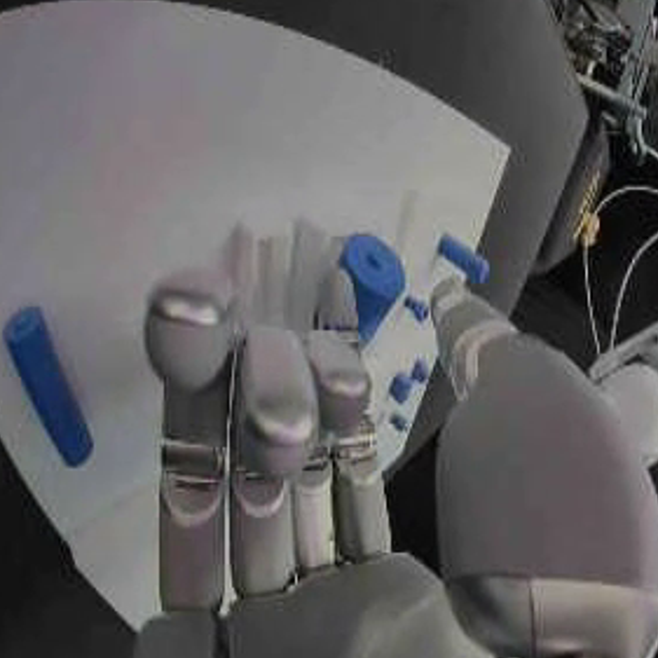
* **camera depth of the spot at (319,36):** 111 millimetres
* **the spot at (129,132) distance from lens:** 87 millimetres
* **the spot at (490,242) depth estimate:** 339 millimetres
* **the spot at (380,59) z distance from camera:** 133 millimetres
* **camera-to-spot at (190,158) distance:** 104 millimetres
